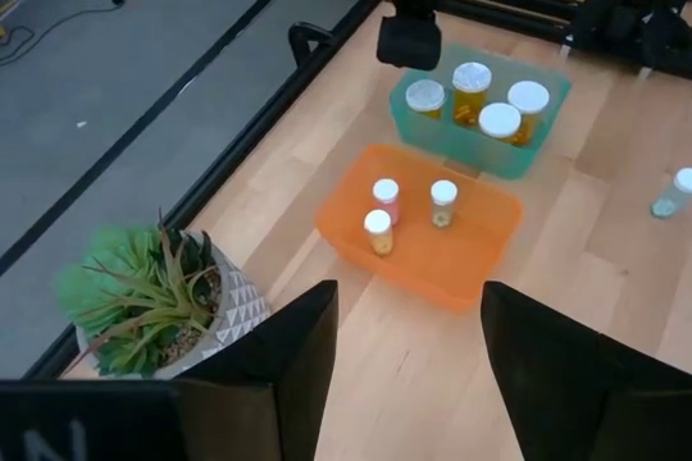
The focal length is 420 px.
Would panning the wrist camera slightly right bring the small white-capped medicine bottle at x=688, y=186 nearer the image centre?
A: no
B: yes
B
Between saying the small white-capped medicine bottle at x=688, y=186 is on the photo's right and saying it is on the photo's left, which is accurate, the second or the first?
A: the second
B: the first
B
